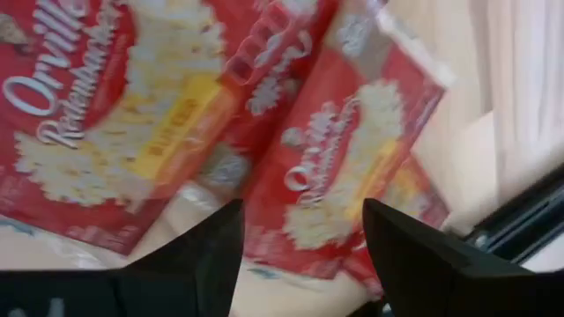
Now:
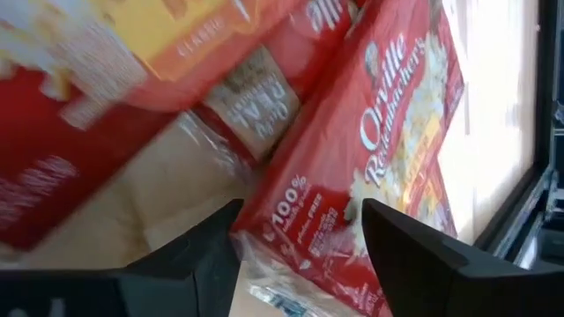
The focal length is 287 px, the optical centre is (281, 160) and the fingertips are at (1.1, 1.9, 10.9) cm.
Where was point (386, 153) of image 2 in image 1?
[323, 185]
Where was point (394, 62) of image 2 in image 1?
[322, 123]
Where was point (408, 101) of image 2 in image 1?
[348, 141]
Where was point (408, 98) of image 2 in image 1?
[348, 138]
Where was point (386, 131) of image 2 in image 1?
[320, 171]
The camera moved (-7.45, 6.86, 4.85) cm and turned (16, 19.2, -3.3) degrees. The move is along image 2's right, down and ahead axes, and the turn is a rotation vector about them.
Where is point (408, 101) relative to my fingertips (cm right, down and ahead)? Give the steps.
In image 1: (348, 141)
Lens distortion: small
Without the rotation = (348, 141) rotated by (-16, -19.2, 3.3) degrees = (249, 224)
Parallax in x = 249 - 408 = -159 px
Pixels from centre = 249 - 281 = -32 px
Depth = (focal length · move right - pixels from centre · move ahead) / parallax = (287 · (-7.45) - (-32) · 4.85) / (-159) = (-2138.15 - (-155.2)) / (-159) = -1982.95 / (-159) = 12.5 cm
Right of the camera = (x - centre x) · depth / focal length = (408 - 281) · 12.5 / 287 = 5.5 cm
Down from the camera = (y - centre y) · depth / focal length = (101 - 160) · 12.5 / 287 = -2.6 cm
Offset = (right, down, depth) - fingertips = (5.5, -2.6, 12.5) - (1.1, 1.9, 10.9) = (4.4, -4.5, 1.6) cm
Between the fingers? no
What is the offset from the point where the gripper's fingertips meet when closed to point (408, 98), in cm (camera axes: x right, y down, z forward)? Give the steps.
In image 1: (348, 138)
Lens distortion: small
Without the rotation = (348, 138) rotated by (-16, -19.2, 3.3) degrees = (249, 220)
Parallax in x = 249 - 408 = -159 px
Pixels from centre = 249 - 281 = -32 px
Depth = (focal length · move right - pixels from centre · move ahead) / parallax = (287 · (-7.45) - (-32) · 4.85) / (-159) = (-2138.15 - (-155.2)) / (-159) = -1982.95 / (-159) = 12.5 cm
Right of the camera = (x - centre x) · depth / focal length = (408 - 281) · 12.5 / 287 = 5.5 cm
Down from the camera = (y - centre y) · depth / focal length = (98 - 160) · 12.5 / 287 = -2.7 cm
Offset = (right, down, depth) - fingertips = (5.5, -2.7, 12.5) - (1.1, 1.9, 10.9) = (4.4, -4.6, 1.6) cm
Between the fingers? no
